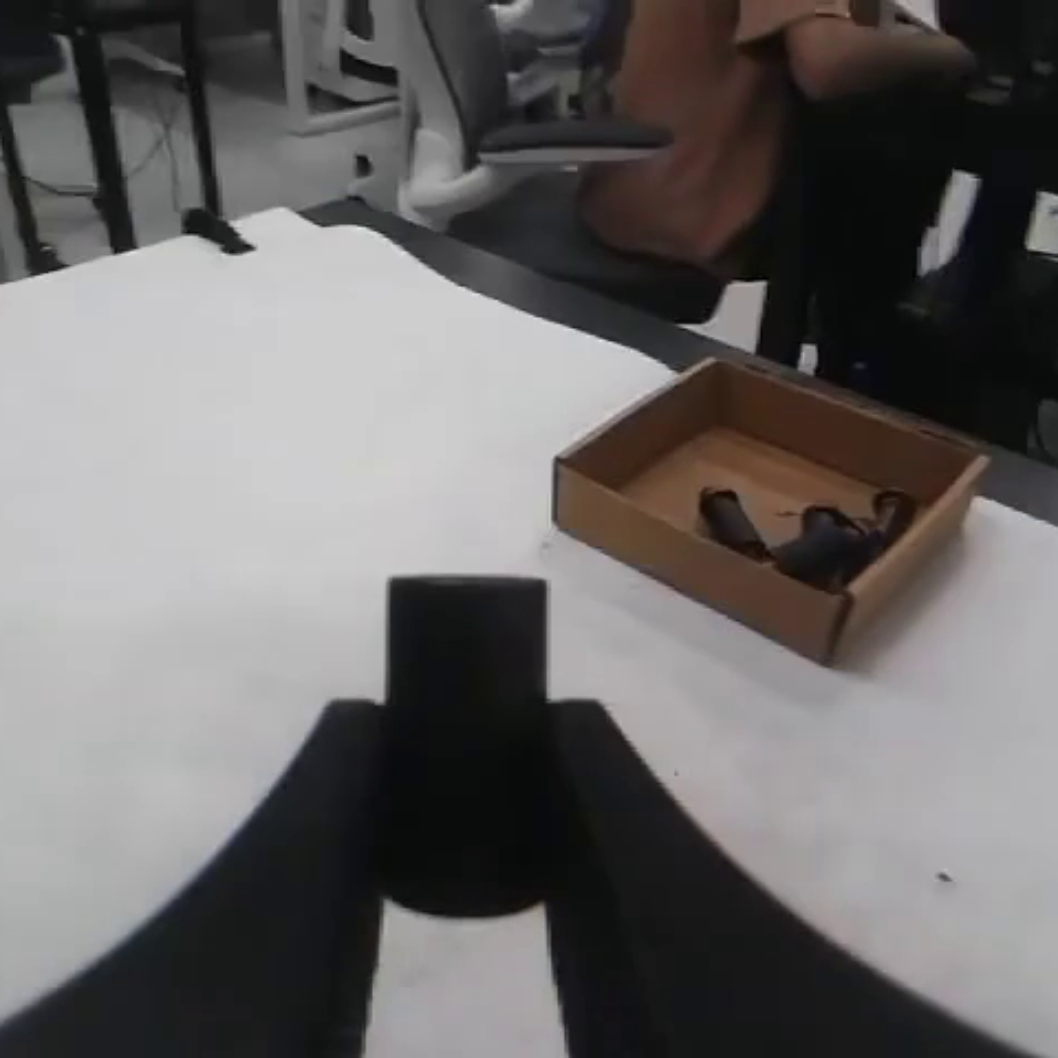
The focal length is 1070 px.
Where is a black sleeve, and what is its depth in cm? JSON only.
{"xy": [468, 719], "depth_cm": 10.8}
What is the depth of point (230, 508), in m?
0.553
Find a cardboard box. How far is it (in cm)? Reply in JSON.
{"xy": [642, 516], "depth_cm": 49.8}
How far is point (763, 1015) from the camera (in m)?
0.063
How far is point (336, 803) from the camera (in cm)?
9.2
